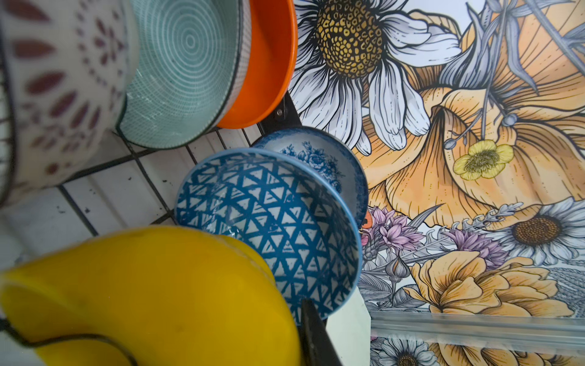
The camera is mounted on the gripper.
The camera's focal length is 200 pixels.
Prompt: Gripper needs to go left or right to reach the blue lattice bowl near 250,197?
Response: Left.

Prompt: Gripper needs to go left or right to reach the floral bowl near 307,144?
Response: Right.

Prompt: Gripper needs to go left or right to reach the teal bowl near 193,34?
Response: Left.

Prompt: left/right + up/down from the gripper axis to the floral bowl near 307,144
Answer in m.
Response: 0.024 metres to the right, then 0.037 metres up.

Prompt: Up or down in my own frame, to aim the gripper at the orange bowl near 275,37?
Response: Up.

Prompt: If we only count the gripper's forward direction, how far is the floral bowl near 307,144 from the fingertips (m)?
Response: 0.142 metres.

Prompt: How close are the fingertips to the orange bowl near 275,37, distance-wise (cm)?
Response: 17.5 centimetres.

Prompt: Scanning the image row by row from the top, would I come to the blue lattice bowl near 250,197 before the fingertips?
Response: Yes.

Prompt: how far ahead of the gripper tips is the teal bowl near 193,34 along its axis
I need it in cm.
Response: 9.9 centimetres.

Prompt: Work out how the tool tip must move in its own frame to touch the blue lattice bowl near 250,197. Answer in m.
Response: 0.023 metres to the left, then 0.022 metres up, then 0.064 metres forward.

